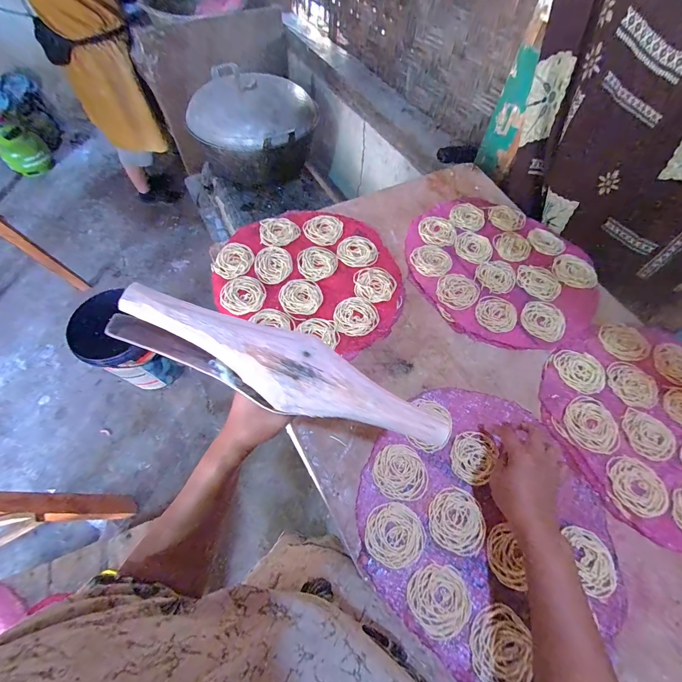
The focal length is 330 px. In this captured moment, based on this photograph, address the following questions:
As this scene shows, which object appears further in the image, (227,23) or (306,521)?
(227,23)

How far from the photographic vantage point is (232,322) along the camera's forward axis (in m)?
0.262

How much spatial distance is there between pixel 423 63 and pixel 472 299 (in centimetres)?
86.2

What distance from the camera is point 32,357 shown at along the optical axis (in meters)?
1.504

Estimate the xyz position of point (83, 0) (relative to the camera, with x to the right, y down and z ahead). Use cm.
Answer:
(-97.9, -129.4, 125.1)

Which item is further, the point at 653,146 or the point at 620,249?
the point at 620,249

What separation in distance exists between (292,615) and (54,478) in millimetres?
1578

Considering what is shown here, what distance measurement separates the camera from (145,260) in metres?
1.967

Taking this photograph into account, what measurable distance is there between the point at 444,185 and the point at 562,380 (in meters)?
0.484

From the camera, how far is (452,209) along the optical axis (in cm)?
70.0

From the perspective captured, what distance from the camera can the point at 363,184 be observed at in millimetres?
1326

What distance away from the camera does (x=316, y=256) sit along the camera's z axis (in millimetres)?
625

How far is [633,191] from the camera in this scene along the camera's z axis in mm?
566

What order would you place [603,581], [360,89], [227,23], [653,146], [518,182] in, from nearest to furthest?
[603,581] < [653,146] < [518,182] < [360,89] < [227,23]

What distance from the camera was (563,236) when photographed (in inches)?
26.97

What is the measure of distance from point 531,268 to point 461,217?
17.4 centimetres

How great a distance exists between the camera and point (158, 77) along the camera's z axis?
131.7 cm

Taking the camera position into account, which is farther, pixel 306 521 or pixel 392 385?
pixel 306 521

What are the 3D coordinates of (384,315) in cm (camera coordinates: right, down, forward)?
(7.7, -4.5, 58.0)

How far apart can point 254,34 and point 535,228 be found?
1.581 m

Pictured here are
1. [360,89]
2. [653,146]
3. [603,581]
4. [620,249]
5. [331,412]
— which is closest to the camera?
[331,412]

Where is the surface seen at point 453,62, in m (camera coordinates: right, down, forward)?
(0.315, -0.781, 0.922)

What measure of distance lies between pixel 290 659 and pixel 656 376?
0.666 m
